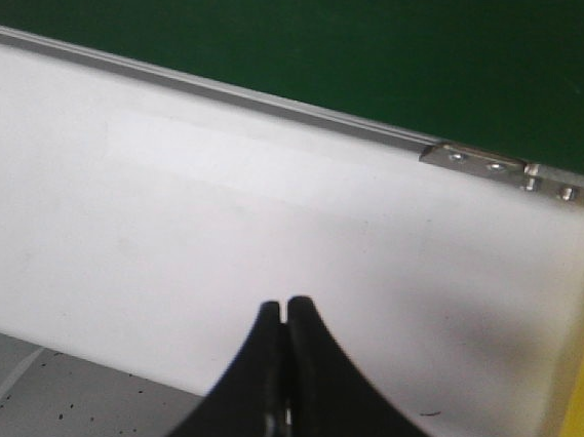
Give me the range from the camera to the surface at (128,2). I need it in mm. roughly 210 mm
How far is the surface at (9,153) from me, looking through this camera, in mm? roughly 292 mm
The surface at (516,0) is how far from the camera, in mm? roughly 197 mm
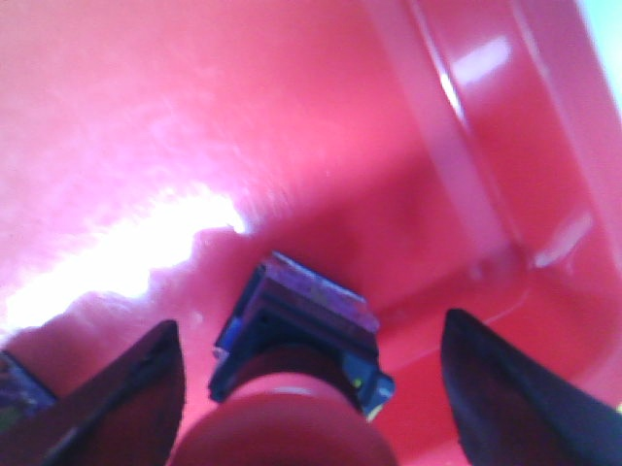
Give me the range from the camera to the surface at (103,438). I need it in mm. roughly 74 mm
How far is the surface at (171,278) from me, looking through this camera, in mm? roughly 144 mm
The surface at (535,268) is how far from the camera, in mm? roughly 142 mm
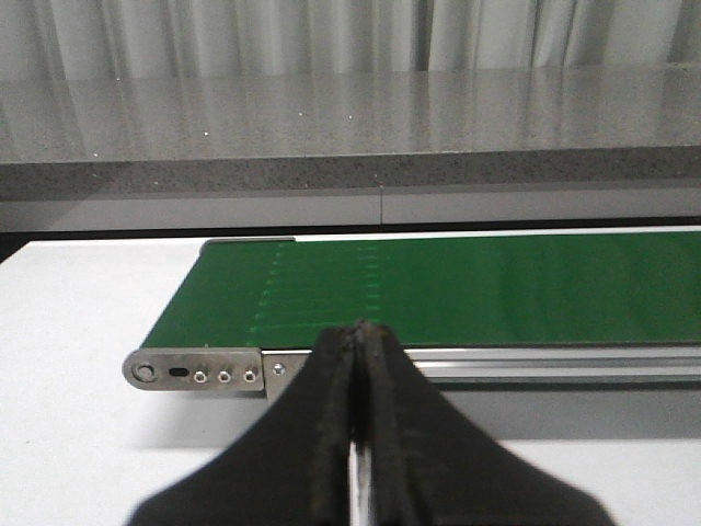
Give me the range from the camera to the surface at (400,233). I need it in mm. roughly 616 mm
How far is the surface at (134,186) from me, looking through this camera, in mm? roughly 606 mm
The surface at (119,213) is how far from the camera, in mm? roughly 629 mm
